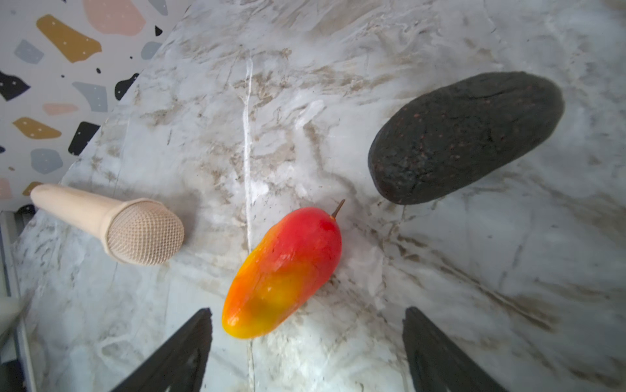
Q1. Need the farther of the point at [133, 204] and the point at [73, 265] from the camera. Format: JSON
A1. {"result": "point at [73, 265]"}

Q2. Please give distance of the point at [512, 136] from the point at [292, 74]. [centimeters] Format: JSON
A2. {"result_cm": 16.5}

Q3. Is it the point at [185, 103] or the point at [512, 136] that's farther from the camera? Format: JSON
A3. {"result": "point at [185, 103]"}

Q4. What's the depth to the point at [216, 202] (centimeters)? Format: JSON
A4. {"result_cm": 19.3}

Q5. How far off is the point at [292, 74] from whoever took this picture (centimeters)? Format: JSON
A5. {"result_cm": 19.9}

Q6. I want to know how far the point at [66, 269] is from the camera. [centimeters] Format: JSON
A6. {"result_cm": 24.1}

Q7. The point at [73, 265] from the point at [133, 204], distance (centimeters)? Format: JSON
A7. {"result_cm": 15.4}

